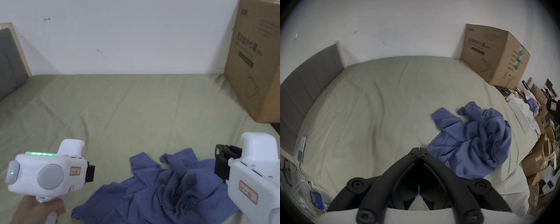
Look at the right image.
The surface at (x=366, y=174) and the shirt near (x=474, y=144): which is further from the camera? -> the shirt near (x=474, y=144)
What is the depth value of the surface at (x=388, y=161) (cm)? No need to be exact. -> 23 cm
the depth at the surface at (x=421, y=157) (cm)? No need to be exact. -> 9 cm
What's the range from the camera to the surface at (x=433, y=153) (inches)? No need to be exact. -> 10 in
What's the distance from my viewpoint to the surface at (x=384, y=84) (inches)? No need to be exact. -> 19 in
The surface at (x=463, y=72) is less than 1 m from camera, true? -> yep
